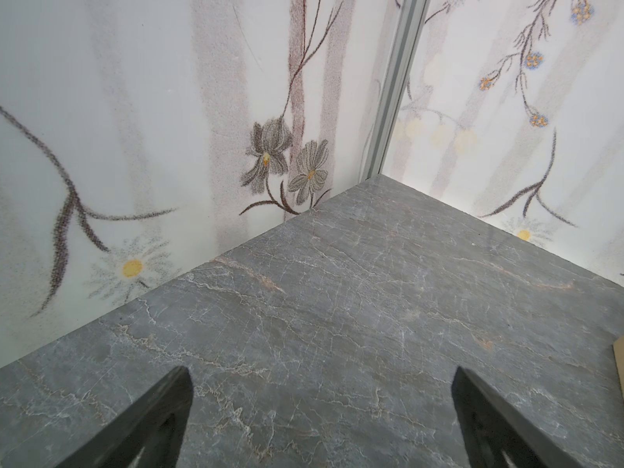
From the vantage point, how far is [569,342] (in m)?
0.280

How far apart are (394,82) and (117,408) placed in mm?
565

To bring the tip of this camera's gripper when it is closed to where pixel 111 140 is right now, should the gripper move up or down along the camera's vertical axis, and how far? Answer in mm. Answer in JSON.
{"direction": "up", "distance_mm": 123}

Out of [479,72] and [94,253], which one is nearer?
[94,253]

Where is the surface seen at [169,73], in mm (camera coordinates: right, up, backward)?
(-126, 133, -237)

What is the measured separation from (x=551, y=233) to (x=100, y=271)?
64.9 centimetres

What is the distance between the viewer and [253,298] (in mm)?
276

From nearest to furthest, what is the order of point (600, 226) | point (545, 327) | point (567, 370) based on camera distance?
point (567, 370) < point (545, 327) < point (600, 226)

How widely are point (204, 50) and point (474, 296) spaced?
38.9cm

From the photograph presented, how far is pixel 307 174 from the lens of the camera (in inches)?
17.69

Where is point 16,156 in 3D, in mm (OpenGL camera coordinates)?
(-205, 51, -192)

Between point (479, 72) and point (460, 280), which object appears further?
point (479, 72)

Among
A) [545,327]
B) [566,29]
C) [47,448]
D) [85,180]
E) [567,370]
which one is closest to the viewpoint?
[47,448]

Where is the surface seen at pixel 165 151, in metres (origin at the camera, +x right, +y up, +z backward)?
(-0.143, 0.076, -0.264)

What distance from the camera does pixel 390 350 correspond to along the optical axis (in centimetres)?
24.8

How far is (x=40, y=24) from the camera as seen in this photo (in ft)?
0.570

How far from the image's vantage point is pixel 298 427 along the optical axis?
0.194 meters

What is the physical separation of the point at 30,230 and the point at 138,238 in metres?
0.077

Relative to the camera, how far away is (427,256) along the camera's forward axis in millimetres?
366

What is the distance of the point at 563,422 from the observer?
0.702 ft

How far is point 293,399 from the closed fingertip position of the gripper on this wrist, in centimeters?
13.4

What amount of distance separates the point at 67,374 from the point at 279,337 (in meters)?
0.158

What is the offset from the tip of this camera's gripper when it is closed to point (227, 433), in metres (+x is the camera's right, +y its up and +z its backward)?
(-0.062, -0.080, -0.092)

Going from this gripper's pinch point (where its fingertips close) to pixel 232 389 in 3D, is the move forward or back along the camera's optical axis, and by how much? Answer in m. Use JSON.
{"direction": "forward", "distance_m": 0.113}

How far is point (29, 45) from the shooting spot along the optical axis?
0.174m

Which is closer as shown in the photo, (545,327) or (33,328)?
(33,328)

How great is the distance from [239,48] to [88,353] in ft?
0.962
